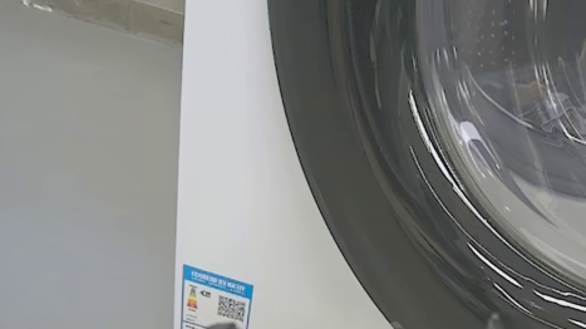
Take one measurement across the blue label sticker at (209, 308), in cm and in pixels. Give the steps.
Real span ≈ 6.3 cm
Edges: (181, 305), (248, 314)
Span in the image = √((248 - 181)² + (314 - 305)²) = 68 px
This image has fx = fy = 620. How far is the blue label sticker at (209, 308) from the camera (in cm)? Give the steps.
Distance = focal length × real span / span in the image = 620 × 6.3 / 68 = 57.4 cm
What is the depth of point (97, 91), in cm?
96.5
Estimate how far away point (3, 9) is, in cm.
112.8
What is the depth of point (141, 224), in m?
0.747
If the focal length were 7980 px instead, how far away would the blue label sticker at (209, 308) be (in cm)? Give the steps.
Distance = focal length × real span / span in the image = 7980 × 6.3 / 68 = 739.3 cm
